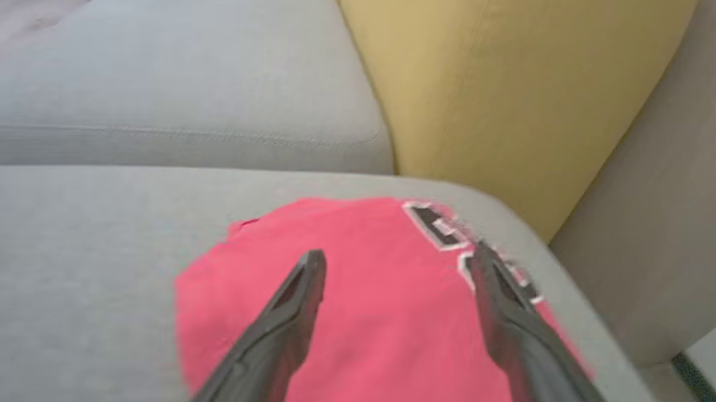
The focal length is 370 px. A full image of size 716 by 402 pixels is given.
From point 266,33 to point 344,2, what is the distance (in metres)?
0.61

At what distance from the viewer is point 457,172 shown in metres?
0.50

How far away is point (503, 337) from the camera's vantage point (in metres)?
0.08

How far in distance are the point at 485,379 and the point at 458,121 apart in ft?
1.18

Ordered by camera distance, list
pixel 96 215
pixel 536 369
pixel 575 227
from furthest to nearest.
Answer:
pixel 575 227, pixel 96 215, pixel 536 369

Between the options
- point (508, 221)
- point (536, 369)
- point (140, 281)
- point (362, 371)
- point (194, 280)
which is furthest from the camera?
point (508, 221)

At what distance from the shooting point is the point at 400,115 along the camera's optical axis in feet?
1.86

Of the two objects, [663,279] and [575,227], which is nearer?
[663,279]

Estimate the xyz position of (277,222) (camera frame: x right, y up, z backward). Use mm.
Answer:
(-46, -13, -217)

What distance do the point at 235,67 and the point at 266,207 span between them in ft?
1.09

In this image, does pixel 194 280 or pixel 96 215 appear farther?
pixel 96 215

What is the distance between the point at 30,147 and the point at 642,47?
70.6 centimetres

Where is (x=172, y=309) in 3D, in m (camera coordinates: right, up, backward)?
(-0.108, -0.064, -0.220)

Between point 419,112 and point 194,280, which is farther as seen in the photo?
point 419,112

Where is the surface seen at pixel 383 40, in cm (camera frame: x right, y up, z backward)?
(4.8, 29.6, -70.0)

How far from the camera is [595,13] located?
380 millimetres

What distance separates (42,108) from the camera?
0.45 meters

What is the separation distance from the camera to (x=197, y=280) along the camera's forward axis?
0.19m

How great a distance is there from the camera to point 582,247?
58.5 centimetres

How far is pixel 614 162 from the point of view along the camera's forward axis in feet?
1.74

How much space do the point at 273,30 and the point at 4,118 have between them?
17.71 inches

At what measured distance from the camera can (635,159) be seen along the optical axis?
49.8cm

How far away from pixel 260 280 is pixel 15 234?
0.610 ft
